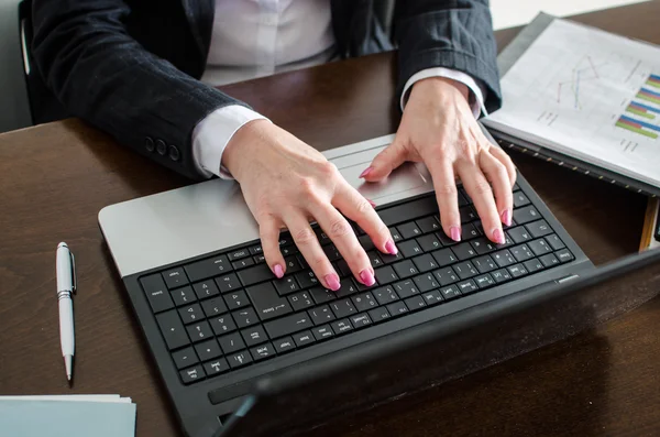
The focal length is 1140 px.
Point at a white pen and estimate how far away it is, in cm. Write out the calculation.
Position in the image: (66, 305)
Edge pixels: (63, 242), (69, 382)
Span in pixels = √((69 - 63)² + (382 - 242)²) = 140 px
Actual span ≈ 12.0 cm
Depth = focal length × actual span / span in pixels = 1140 × 12.0 / 140 = 97.7 cm
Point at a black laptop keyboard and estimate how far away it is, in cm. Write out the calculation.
Position in the image: (311, 314)
Edge pixels: (160, 327), (556, 235)
Span in pixels = √((556 - 160)² + (327 - 235)²) = 407 px
Actual span ≈ 34.9 cm
Depth = focal length × actual span / span in pixels = 1140 × 34.9 / 407 = 97.8 cm
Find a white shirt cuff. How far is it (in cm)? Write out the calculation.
Position in the image: (453, 76)
Edge pixels: (410, 77), (484, 94)
Span in pixels = √((484 - 410)² + (94 - 77)²) = 76 px
Actual span ≈ 7.9 cm
Depth = focal length × actual span / span in pixels = 1140 × 7.9 / 76 = 118.5 cm
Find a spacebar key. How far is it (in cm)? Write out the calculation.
Position in the image: (409, 210)
Edge pixels: (381, 218), (437, 203)
Span in pixels = √((437 - 381)² + (218 - 203)²) = 58 px
Actual span ≈ 5.4 cm
Depth = focal length × actual span / span in pixels = 1140 × 5.4 / 58 = 106.1 cm
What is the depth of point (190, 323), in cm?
94.9
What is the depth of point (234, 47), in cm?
136.6
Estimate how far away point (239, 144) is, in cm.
110.5
